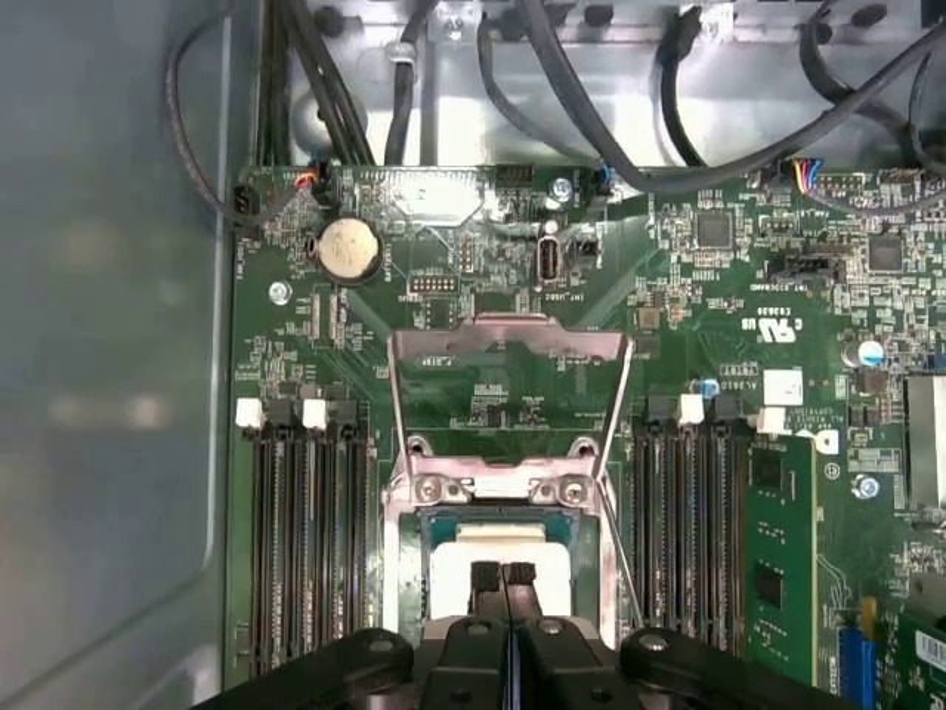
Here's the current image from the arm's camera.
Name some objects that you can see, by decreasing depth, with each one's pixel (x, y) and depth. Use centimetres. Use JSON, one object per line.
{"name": "black cable", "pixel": [404, 71], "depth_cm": 21.6}
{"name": "black cable", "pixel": [522, 123], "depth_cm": 21.4}
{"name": "black cable", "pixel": [674, 46], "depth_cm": 20.8}
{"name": "black cable", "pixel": [308, 30], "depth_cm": 20.7}
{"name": "black cable", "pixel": [934, 200], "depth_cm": 19.6}
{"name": "green motherboard", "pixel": [753, 366], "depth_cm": 19.5}
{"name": "black RAM slot", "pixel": [356, 474], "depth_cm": 19.2}
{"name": "black RAM slot", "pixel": [322, 484], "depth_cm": 19.2}
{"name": "black RAM slot", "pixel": [291, 444], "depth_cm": 19.1}
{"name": "black RAM slot", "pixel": [640, 475], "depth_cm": 19.1}
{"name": "black RAM slot", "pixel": [659, 465], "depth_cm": 19.0}
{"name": "black RAM slot", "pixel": [260, 629], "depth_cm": 19.0}
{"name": "black RAM slot", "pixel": [691, 466], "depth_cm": 18.9}
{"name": "black cable", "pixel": [929, 161], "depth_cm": 18.8}
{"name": "black cable", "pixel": [831, 88], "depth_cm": 18.7}
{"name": "metal CPU socket bracket", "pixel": [420, 478], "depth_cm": 18.6}
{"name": "blue connector", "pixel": [856, 653], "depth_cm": 18.3}
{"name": "black cable", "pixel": [172, 90], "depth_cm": 15.8}
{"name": "black cable", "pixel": [565, 83], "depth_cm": 14.6}

